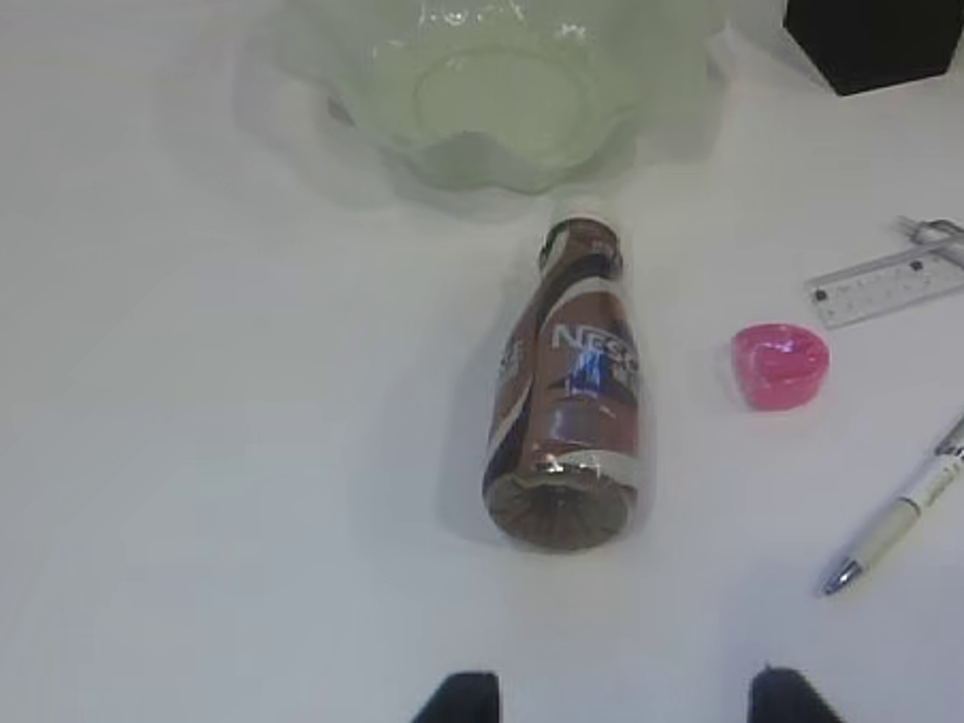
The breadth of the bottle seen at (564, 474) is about two inches.
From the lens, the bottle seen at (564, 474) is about fifteen inches away.
